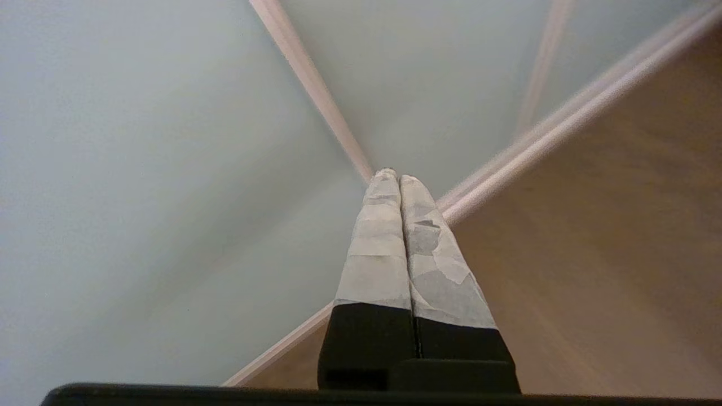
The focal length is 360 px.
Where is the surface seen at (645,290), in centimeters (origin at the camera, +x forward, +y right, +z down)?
(89.8, 70.8, 21.6)

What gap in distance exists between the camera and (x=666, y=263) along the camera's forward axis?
0.910 meters

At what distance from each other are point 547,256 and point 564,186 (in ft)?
0.705

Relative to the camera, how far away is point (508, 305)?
93.8 centimetres

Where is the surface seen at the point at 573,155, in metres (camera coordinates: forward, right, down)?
(1.052, 0.614, -0.142)

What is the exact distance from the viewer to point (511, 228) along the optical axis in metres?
1.009

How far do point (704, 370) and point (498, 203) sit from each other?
23.08 inches

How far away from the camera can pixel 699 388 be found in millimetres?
803

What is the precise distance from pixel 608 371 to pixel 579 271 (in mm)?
241

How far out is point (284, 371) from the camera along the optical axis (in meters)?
0.944

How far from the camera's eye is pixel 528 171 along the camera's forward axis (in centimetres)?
105.6

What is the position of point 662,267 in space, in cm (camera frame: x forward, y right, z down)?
(90.9, 75.9, 16.0)

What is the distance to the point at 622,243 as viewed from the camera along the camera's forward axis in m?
0.945

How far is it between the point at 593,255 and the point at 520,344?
30.9 cm

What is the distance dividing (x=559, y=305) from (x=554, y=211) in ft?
0.848

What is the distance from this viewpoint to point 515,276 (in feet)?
3.153

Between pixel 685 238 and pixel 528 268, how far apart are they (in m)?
0.397

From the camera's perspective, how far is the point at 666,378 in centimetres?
82.2
